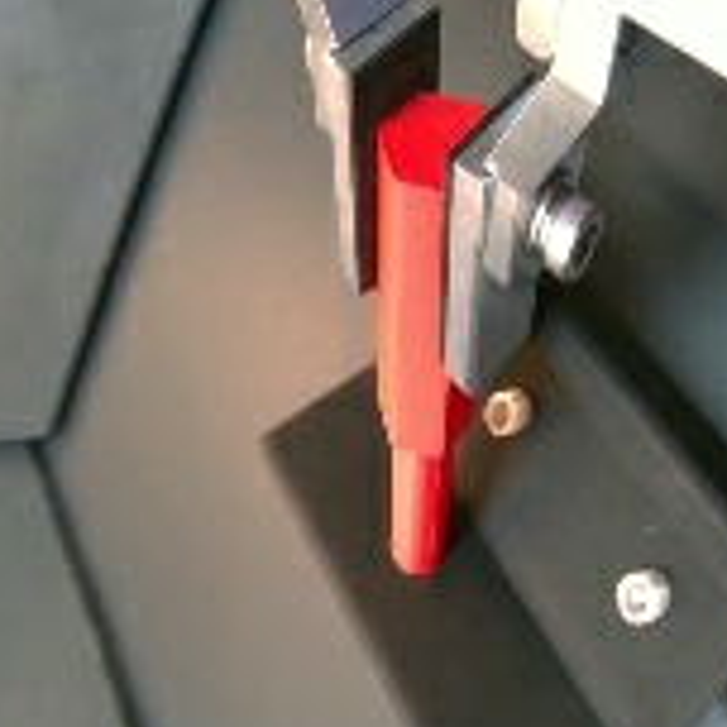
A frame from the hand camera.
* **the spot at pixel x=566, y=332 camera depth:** 15.0cm
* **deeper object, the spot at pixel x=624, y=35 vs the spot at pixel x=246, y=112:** the spot at pixel x=246, y=112
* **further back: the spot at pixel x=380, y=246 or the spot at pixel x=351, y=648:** the spot at pixel x=351, y=648
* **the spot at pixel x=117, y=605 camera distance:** 34.3cm
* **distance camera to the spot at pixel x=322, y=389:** 26.4cm
